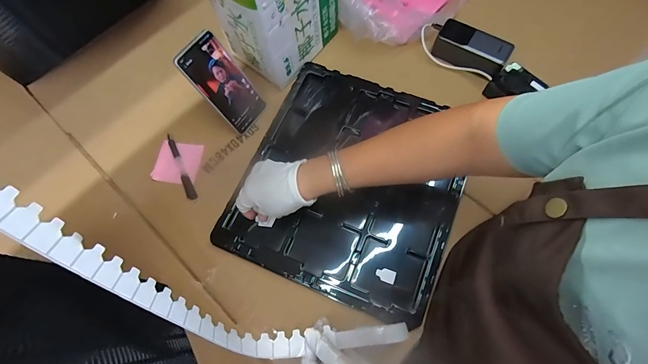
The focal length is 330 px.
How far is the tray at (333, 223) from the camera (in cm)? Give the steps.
Opposite edges: (258, 146), (450, 231)
Physical span across the view ~ 34.7 cm
Span in pixels = sqrt((450 - 258)**2 + (231 - 146)**2) = 210 px
Distance = focal length * physical span / span in pixels = 330 * 34.7 / 210 = 54.5 cm
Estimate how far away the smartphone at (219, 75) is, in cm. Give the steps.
Opposite edges: (188, 44), (255, 121)
Physical span across the view ~ 16.7 cm
Span in pixels = sqrt((255 - 188)**2 + (121 - 44)**2) = 102 px
Distance = focal length * physical span / span in pixels = 330 * 16.7 / 102 = 54.0 cm
